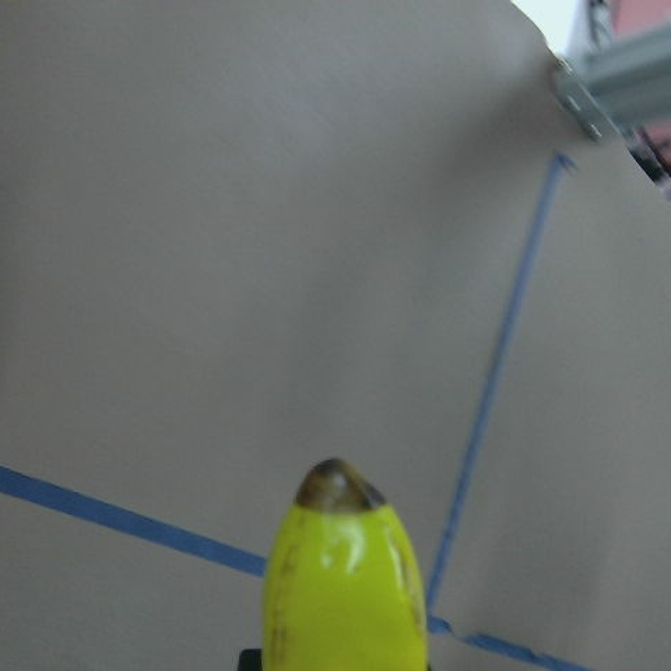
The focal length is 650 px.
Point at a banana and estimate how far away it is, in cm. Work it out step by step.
Pixel: (344, 594)
Endpoints: (267, 564), (417, 564)
Size in the image = 417 − 267 = 150 px
Physical size ≈ 2.9 cm
Distance from the camera = focal length × physical size ÷ size in the image = 650 × 2.9 ÷ 150 = 12.6 cm
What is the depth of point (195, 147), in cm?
32.1
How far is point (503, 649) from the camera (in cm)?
47.6
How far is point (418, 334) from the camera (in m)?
0.417
